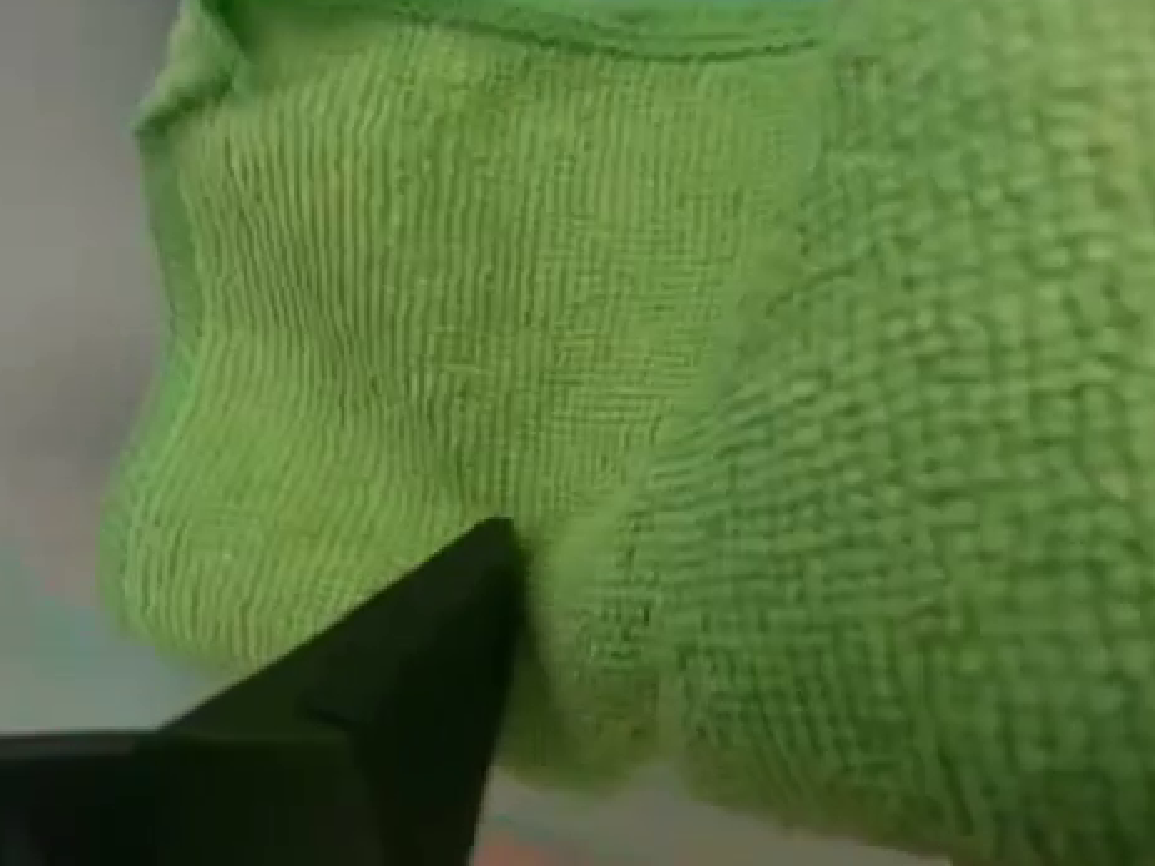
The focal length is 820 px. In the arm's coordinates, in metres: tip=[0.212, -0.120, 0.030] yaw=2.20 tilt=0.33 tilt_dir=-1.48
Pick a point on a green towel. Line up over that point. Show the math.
Green towel: at (724, 230)
Spot straight below the gripper: (745, 482)
Offset right in the image ≈ -0.001 m
Offset up in the image ≈ 0.043 m
Image right, in the arm's axes = (cos(yaw), sin(yaw)) = (cos(2.20), sin(2.20)) = (-0.589, 0.808)
Image up, in the arm's axes = (-sin(yaw), cos(yaw)) = (-0.808, -0.589)
Move = offset right · image right + offset up · image up = -0.001 · (-0.589, 0.808) + 0.043 · (-0.808, -0.589) = (-0.034, -0.026) m
Target = tip + move = (0.212, -0.120) + (-0.034, -0.026) = (0.178, -0.146) m
Length of the move = √((-0.034)² + (-0.026)²) = 0.043 m
Lined up before the move (within 0.02 m)? 0.043 ≥ 0.02, so no
